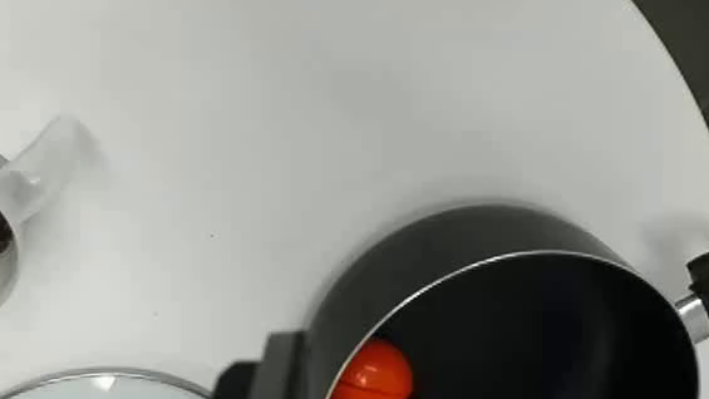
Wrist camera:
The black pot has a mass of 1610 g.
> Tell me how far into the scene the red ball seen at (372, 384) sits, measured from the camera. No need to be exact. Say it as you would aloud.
Fifty-seven centimetres
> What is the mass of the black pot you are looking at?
The black pot has a mass of 1610 g.
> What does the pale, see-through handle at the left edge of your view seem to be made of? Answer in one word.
Glass
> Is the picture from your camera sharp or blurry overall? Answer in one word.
Blurry
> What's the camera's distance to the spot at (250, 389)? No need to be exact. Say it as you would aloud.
Fourteen centimetres
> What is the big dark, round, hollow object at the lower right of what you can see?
It is a cooking pot.
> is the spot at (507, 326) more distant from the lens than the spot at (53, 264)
Yes
